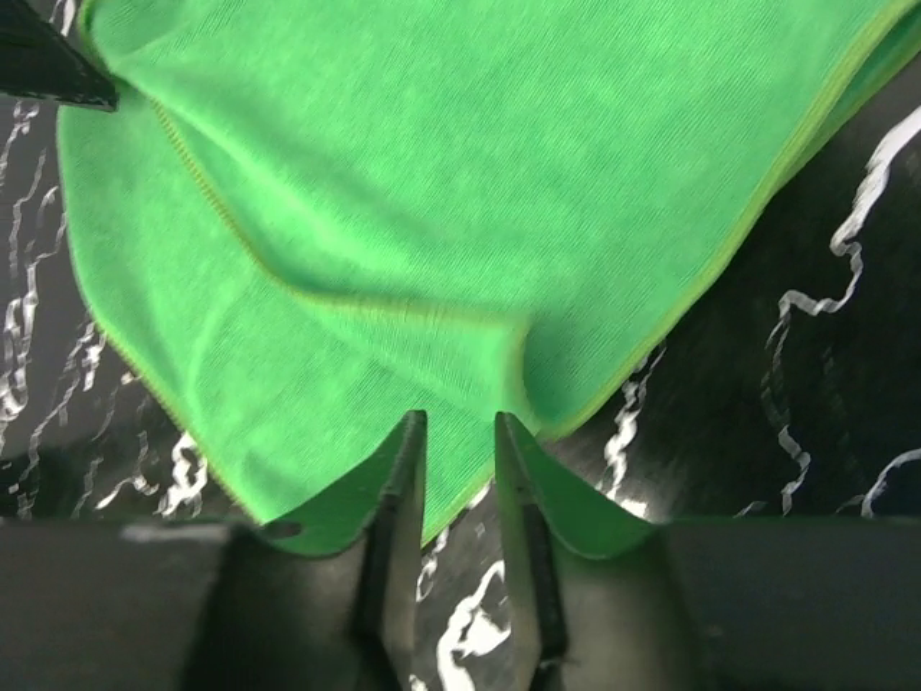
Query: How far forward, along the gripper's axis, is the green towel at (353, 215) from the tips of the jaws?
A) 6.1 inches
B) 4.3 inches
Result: B
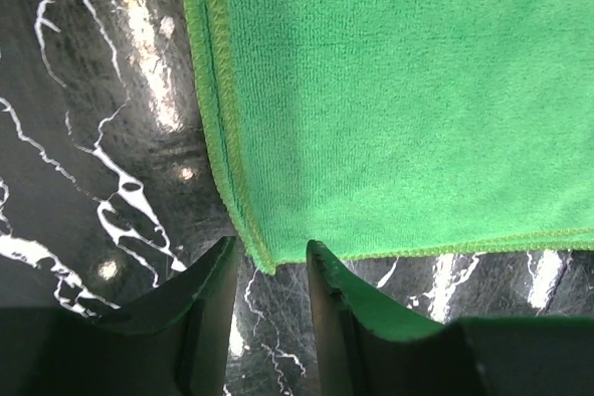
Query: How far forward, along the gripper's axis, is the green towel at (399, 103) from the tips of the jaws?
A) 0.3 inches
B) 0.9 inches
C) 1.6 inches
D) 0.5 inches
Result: C
